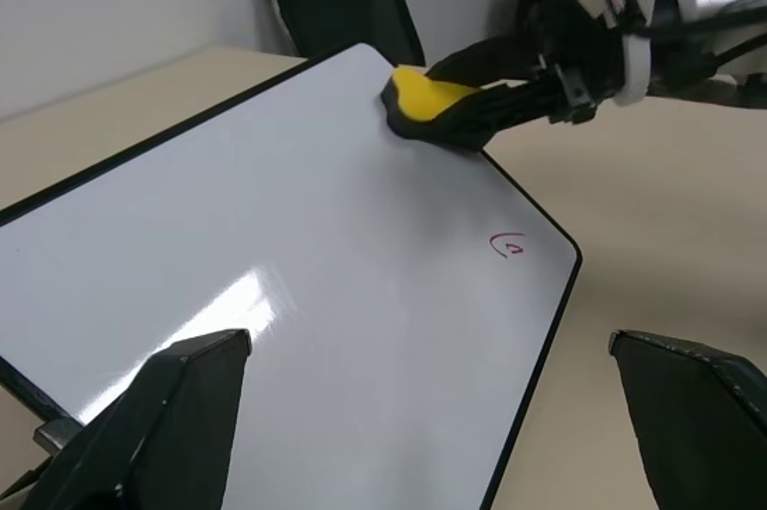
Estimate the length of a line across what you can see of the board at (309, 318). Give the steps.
Actual span ≈ 18.8 cm
Endpoints: (115, 156), (500, 478)
Span in the image = √((500 − 115)² + (478 − 156)²) = 502 px
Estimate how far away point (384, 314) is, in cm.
23.3
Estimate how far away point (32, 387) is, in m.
0.14
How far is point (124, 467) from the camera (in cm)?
6.0
